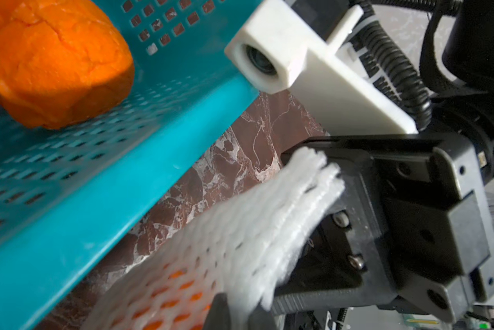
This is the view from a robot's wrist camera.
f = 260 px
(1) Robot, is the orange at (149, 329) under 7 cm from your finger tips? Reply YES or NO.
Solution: YES
